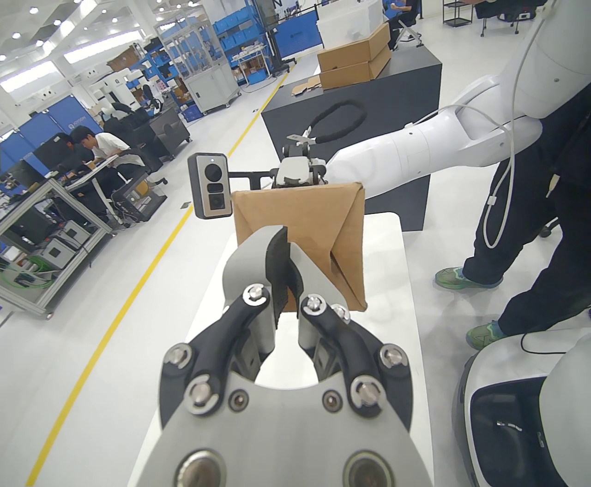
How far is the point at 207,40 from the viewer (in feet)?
14.801

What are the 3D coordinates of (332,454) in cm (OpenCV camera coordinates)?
(1.0, 5.0, 5.0)

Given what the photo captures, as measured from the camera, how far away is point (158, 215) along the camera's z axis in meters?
2.742

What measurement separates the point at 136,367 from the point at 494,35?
6380 mm

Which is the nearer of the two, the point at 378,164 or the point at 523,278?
the point at 378,164

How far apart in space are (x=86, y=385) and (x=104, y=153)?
8.277 ft

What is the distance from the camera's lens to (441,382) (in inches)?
34.97

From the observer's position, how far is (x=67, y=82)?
14.266 ft

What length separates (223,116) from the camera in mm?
4809

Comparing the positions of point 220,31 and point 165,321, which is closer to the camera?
point 165,321

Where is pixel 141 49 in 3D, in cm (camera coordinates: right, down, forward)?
(-391.5, -525.4, 540.1)

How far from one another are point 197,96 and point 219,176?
20.666 ft

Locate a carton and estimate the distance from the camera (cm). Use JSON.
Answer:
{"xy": [304, 222], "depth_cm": 13.5}

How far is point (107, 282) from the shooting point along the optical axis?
2.161m

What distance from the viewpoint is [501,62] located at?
244.1cm

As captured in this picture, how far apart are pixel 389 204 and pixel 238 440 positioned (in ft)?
4.589

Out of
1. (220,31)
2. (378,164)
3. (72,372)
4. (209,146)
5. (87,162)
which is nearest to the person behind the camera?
(378,164)

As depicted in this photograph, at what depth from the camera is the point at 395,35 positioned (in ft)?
12.329
